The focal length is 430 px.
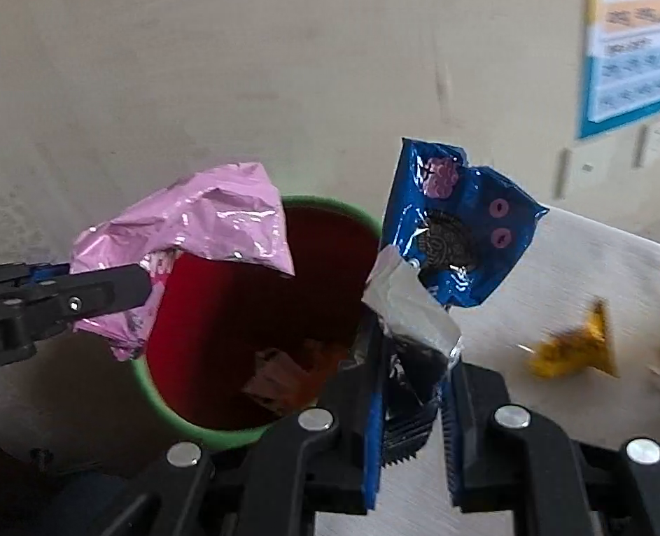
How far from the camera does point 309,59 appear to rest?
34.0 centimetres

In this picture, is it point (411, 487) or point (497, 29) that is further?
point (497, 29)

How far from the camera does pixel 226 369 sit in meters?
0.475

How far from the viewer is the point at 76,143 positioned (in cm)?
33.0

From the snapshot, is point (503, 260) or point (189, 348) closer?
point (503, 260)

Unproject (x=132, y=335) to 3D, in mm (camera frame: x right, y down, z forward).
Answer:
(-94, 33, 186)

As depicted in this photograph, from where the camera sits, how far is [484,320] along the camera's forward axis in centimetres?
29.9

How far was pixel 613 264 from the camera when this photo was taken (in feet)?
0.964

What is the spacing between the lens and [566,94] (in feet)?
1.397

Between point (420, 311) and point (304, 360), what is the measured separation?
0.428 m

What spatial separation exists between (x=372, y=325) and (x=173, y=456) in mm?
61

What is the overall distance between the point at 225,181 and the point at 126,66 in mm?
188

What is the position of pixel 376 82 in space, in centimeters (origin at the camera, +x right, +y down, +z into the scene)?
(3.9, -17.1, 37.0)

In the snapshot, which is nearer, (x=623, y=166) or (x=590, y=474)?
(x=590, y=474)

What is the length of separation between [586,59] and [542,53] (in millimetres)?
75

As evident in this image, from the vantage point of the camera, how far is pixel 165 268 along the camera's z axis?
7.88 inches

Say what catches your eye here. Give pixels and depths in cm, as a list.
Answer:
- small gold wrapper [577, 348]: 23.2 cm
- blue cookie wrapper [458, 237]: 14.2 cm

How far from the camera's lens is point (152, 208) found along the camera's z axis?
0.614 feet
